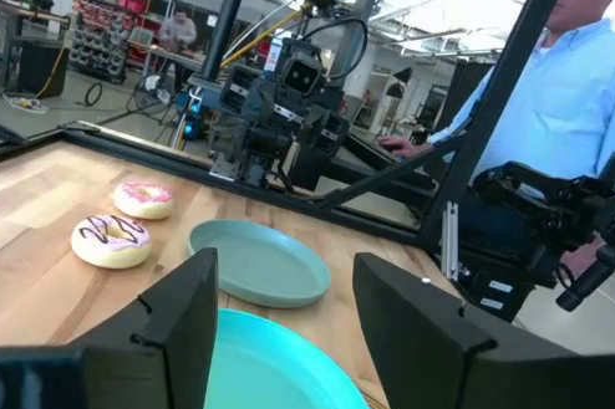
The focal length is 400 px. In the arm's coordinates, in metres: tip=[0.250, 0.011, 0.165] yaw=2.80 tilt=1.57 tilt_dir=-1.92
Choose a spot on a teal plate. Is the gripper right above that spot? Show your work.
Teal plate: at (274, 275)
Where the gripper would land: below the picture
Error right in the picture: about 0.072 m
Error up in the picture: about 0.338 m
Picture right, in the arm's axes = (cos(yaw), sin(yaw)) = (cos(2.80), sin(2.80)) = (-0.942, 0.335)
Picture up, in the arm's axes = (-sin(yaw), cos(yaw)) = (-0.335, -0.942)
Move = error right * picture right + error up * picture up = 0.072 * (-0.942, 0.335) + 0.338 * (-0.335, -0.942) = (-0.181, -0.294) m
New position = tip + move = (0.250, 0.011) + (-0.181, -0.294) = (0.069, -0.283) m
Length of the move = sqrt((-0.181)^2 + (-0.294)^2) = 0.345 m
Lined up (within 0.02 m)? 0.345 >= 0.02, so no
